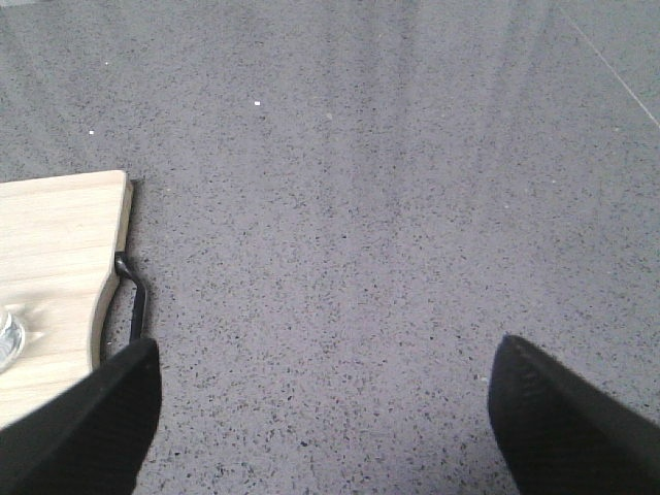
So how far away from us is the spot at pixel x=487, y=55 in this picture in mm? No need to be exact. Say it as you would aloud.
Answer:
five hundred twenty-five millimetres
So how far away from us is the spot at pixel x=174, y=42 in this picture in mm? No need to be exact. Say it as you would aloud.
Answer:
five hundred fifty-six millimetres
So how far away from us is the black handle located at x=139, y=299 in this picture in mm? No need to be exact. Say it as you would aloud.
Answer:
three hundred forty-four millimetres
